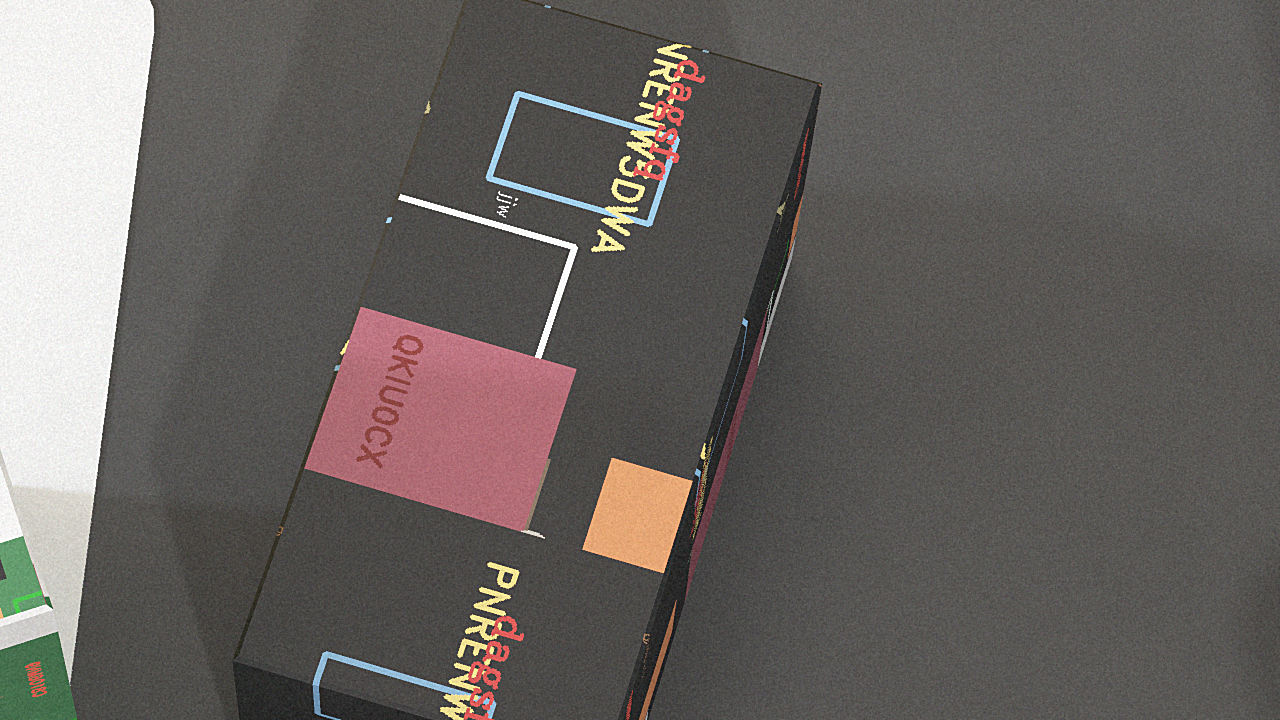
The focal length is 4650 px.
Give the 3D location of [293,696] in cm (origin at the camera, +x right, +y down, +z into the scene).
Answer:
(-5.6, 5.5, 75.3)

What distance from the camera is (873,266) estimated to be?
85.8cm

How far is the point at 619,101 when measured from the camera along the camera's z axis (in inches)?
30.95

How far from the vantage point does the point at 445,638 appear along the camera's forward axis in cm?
74.7

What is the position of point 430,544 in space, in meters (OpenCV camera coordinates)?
(-0.034, 0.030, 0.754)

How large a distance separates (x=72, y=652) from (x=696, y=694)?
0.111m

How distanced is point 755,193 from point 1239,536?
122 millimetres

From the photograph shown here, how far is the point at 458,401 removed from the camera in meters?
0.764

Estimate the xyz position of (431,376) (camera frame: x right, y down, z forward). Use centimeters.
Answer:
(-3.4, 0.3, 76.5)

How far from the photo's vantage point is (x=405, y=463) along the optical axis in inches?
29.88

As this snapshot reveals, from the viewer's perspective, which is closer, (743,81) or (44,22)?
(743,81)

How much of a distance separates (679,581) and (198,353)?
0.357ft

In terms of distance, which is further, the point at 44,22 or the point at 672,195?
the point at 44,22

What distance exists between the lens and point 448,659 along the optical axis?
29.37 inches

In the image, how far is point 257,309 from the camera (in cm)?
84.9

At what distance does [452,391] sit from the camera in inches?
30.09

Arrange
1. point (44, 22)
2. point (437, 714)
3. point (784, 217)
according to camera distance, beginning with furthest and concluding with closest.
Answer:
point (44, 22) > point (784, 217) > point (437, 714)

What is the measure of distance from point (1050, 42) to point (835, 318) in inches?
2.80

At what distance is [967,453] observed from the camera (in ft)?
2.768

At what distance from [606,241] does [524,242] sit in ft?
0.045

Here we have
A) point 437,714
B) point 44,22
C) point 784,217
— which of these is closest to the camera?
point 437,714

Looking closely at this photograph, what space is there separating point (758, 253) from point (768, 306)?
48mm
